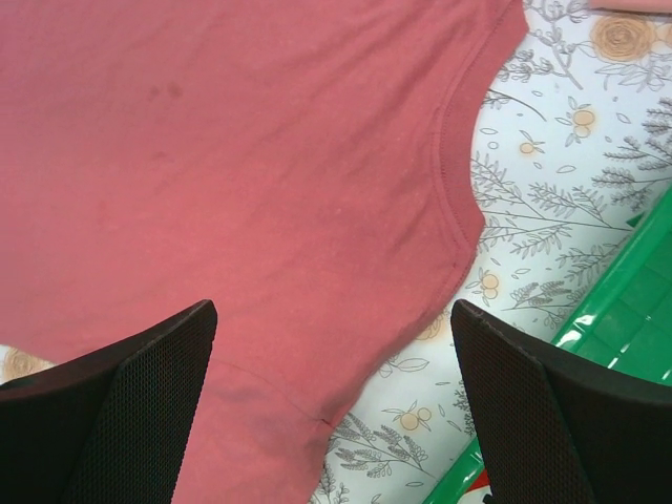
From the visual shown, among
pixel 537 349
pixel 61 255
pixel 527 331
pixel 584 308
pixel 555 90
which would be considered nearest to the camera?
pixel 537 349

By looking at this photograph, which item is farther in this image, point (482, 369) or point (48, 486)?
point (482, 369)

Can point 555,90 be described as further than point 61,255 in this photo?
No

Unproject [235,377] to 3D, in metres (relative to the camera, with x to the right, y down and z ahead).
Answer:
(-0.073, 0.088, 0.300)

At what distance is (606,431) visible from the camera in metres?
0.063

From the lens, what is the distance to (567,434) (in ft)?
0.242

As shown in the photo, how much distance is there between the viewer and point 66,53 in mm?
391

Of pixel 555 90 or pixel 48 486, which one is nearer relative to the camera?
pixel 48 486

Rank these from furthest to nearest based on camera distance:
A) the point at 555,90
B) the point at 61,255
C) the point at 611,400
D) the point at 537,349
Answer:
the point at 61,255 → the point at 555,90 → the point at 537,349 → the point at 611,400

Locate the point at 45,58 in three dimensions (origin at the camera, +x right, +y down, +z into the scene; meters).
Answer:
(-0.282, -0.193, 0.396)

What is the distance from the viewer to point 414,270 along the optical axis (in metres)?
0.286

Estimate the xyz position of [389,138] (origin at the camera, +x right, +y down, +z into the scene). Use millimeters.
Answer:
(39, -88, 307)

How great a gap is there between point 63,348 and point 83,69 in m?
0.255

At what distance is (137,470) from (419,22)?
34.2cm

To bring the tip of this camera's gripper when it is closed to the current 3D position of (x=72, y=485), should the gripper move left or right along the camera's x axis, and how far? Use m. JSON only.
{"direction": "left", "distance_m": 0.044}

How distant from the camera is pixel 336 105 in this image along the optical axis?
32.1 cm

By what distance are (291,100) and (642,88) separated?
0.249 meters

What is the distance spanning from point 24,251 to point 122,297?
0.113 m

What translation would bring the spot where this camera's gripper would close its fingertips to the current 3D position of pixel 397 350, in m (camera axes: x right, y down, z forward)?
(0.043, 0.044, 0.130)

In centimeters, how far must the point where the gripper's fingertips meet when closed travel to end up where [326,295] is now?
14.7

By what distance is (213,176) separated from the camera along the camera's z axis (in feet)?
1.091

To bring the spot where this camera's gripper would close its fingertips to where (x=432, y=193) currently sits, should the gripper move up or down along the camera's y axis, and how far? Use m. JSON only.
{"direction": "up", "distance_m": 0.064}

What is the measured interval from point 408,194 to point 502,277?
0.281 ft

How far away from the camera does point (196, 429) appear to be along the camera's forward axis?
0.980 ft

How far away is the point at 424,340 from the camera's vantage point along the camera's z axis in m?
0.277

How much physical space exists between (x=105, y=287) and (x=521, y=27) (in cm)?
38.0

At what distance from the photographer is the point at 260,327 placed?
0.302m
